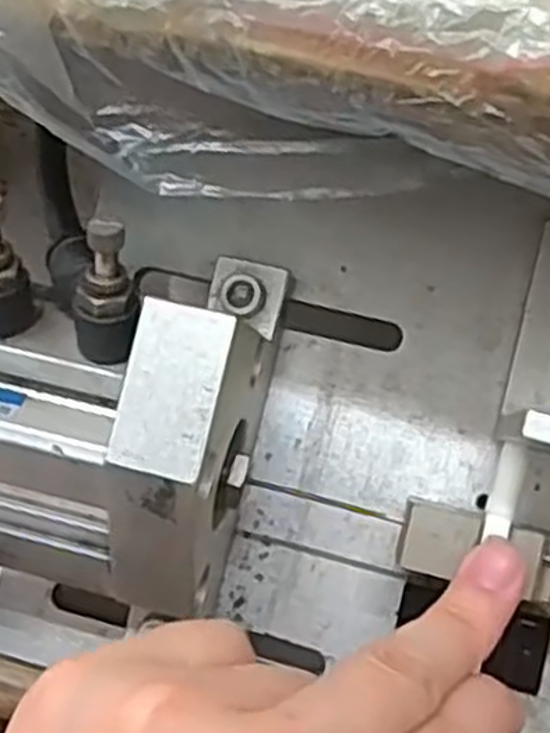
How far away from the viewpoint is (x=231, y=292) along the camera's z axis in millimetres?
246

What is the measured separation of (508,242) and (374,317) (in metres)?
0.04

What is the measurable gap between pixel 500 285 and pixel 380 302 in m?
0.03

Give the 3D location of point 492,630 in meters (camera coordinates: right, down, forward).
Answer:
(0.047, 0.057, 0.204)

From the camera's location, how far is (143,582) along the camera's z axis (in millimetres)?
215

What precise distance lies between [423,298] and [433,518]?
66mm

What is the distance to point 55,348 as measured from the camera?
0.21m

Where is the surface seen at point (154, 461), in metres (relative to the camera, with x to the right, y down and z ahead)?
(-0.025, 0.019, 0.194)

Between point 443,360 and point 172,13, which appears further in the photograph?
point 443,360

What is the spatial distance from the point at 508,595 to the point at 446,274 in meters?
0.09

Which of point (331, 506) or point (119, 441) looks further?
point (331, 506)

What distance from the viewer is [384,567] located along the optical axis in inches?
9.96

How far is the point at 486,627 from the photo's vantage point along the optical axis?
8.00 inches

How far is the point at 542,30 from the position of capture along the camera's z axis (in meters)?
0.15

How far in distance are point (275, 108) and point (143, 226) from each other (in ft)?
0.33

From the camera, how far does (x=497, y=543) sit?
0.21 meters

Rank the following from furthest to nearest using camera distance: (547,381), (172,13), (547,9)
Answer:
(547,381) > (172,13) > (547,9)

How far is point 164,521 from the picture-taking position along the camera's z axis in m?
0.20

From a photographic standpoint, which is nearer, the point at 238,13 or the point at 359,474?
the point at 238,13

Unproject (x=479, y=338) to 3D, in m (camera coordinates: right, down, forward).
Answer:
(0.056, -0.008, 0.255)

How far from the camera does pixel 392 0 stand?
0.16 meters

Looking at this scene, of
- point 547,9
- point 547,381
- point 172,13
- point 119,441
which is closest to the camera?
point 547,9

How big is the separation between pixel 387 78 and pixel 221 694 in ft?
0.36
